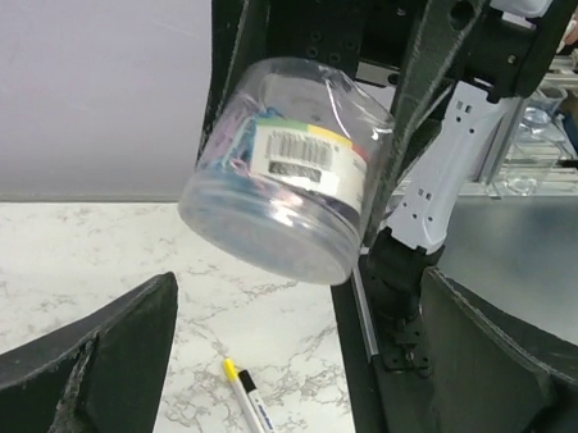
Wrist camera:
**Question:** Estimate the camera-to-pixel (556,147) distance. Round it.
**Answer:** 102 cm

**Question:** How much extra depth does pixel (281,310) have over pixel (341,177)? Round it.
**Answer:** 55 cm

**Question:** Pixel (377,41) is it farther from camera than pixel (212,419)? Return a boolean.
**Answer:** false

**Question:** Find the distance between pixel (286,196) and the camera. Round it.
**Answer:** 15 cm

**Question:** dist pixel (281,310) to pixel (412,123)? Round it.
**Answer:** 56 cm

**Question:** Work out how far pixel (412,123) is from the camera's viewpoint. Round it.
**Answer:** 17 cm

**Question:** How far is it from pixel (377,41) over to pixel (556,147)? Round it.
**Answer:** 96 cm

